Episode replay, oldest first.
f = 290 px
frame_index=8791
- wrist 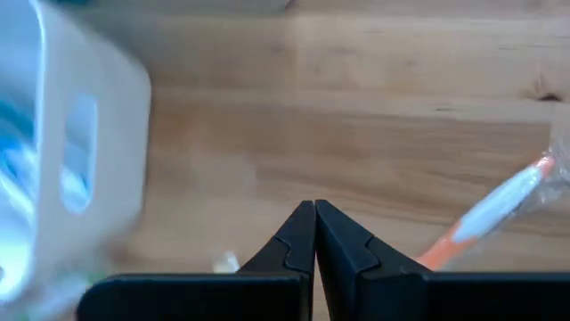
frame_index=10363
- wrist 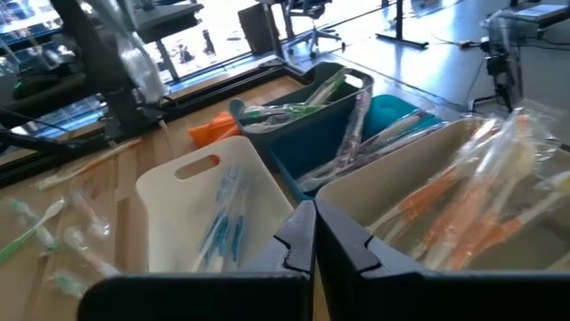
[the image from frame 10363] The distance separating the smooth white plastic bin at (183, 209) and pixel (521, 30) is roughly 3325 millimetres.
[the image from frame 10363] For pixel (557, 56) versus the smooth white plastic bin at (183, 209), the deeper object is pixel (557, 56).
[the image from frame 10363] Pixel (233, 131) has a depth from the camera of 480 millimetres.
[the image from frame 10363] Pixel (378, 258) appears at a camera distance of 62 millimetres.
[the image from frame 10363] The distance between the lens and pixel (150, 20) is 1009 millimetres.
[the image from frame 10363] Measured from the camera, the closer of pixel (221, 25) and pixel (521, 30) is pixel (521, 30).
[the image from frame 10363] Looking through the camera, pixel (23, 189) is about 535 millimetres away.
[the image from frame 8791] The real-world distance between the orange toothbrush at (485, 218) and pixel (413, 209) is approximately 39 millimetres.
